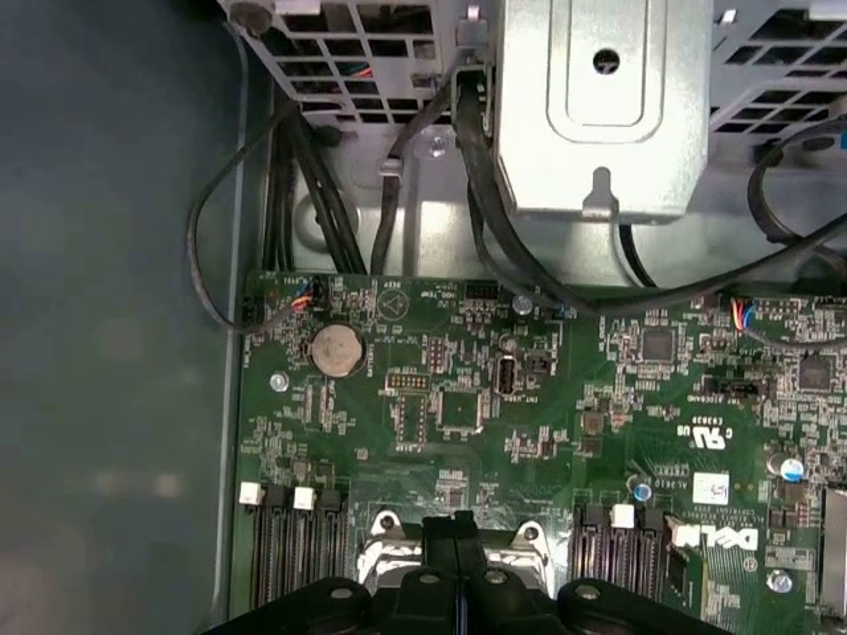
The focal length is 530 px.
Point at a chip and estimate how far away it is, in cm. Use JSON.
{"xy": [815, 369], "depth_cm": 19.4}
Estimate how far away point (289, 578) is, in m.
0.205
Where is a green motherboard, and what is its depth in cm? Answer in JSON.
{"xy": [671, 449], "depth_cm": 19.8}
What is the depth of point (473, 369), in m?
0.205
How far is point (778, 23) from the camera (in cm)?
13.4
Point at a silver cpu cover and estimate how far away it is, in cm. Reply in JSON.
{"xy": [601, 105], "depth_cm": 12.2}
